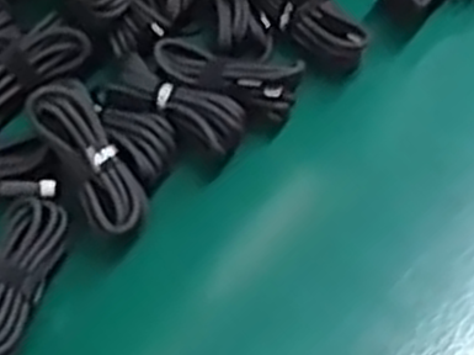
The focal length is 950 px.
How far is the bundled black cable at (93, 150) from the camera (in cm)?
44.5
